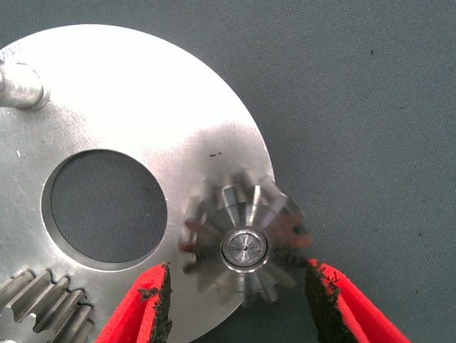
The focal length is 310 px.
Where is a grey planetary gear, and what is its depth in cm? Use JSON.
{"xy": [245, 238], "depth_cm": 9.3}
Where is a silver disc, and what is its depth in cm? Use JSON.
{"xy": [131, 95], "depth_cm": 10.9}
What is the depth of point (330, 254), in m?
0.131
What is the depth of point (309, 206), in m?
0.126
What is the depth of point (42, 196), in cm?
11.9
